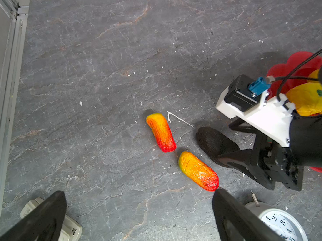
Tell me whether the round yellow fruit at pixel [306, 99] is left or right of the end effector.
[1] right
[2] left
[1] right
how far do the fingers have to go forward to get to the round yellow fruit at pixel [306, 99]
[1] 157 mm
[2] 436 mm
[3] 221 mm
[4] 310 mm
[3] 221 mm
